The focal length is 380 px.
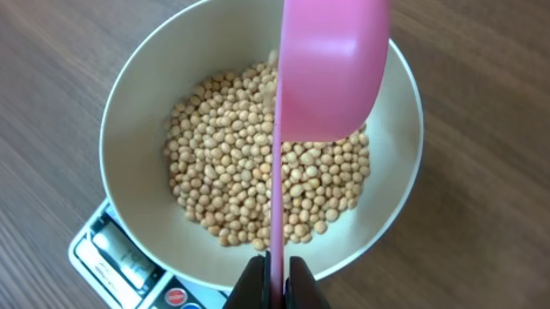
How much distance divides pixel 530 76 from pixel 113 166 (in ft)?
0.988

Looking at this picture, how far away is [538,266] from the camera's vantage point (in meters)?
0.248

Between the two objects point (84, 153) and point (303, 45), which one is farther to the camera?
point (84, 153)

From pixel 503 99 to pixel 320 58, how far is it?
0.238 metres

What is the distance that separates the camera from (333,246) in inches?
8.04

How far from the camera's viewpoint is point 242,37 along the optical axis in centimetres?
24.7

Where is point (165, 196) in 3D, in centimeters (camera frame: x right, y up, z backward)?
(-6.7, -2.6, -23.6)

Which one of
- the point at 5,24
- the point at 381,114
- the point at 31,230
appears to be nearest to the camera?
the point at 381,114

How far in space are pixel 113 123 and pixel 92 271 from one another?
125 mm

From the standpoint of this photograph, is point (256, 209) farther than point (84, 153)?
No

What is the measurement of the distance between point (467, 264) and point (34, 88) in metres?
0.385

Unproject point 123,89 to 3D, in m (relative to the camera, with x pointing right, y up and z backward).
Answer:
(-0.086, 0.037, -0.217)

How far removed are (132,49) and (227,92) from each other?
143 millimetres

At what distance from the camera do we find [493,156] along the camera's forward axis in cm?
27.2

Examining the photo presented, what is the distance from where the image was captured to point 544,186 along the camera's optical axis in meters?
0.262

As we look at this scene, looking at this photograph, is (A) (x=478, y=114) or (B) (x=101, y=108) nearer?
(A) (x=478, y=114)

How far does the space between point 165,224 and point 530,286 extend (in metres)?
0.232

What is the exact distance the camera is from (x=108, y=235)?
0.276 meters

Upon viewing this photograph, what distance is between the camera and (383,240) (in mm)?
267

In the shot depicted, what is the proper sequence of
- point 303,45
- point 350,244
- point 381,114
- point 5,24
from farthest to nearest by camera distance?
point 5,24
point 381,114
point 350,244
point 303,45

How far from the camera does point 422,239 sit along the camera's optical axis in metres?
0.263

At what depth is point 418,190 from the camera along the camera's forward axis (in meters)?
0.273

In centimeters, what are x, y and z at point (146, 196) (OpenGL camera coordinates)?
(-7.4, -2.4, -22.0)
